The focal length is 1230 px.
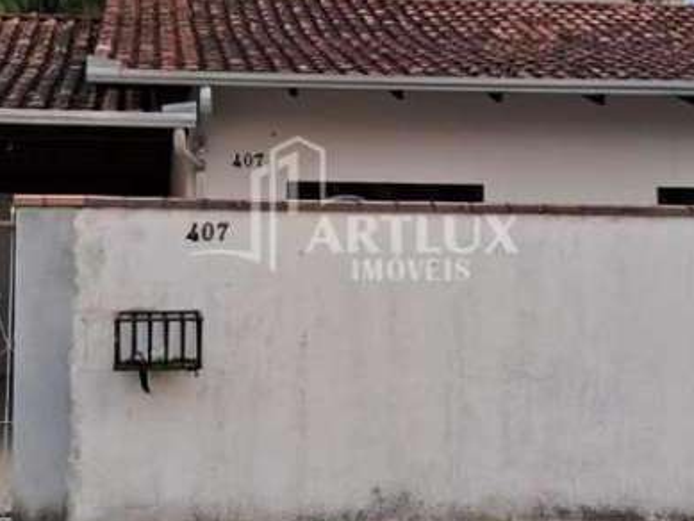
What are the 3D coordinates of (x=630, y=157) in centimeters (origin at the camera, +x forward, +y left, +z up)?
(1212, -280, 101)

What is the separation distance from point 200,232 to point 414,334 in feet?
5.22

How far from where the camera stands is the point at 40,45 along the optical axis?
13.4m

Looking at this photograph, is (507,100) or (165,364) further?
(507,100)

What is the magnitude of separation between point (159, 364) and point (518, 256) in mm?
2519

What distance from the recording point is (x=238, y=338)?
8143mm

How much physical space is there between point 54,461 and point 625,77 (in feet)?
20.6

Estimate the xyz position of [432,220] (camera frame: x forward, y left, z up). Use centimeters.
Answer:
(828, -58, 27)

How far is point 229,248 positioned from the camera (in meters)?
8.09

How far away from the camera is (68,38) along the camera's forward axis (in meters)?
13.8

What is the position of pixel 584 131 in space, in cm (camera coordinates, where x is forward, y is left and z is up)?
(1205, -233, 127)

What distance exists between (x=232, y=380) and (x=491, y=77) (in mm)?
4346

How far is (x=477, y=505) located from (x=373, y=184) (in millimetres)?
4308

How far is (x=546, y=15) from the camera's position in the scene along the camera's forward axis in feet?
47.7

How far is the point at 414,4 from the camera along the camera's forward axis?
48.3 ft

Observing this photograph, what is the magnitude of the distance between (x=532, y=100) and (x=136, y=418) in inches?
222

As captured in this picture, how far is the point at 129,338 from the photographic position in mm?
7919

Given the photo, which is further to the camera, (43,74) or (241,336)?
(43,74)

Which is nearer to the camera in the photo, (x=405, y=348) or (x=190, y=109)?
(x=405, y=348)

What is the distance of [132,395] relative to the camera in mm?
8009

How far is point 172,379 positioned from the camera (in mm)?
8049
